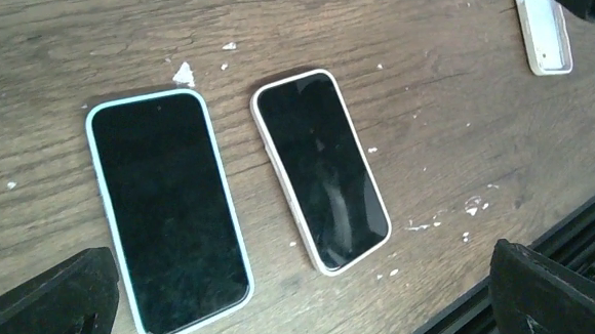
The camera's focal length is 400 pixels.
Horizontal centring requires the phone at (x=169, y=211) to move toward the right.
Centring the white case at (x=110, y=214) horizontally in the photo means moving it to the right.
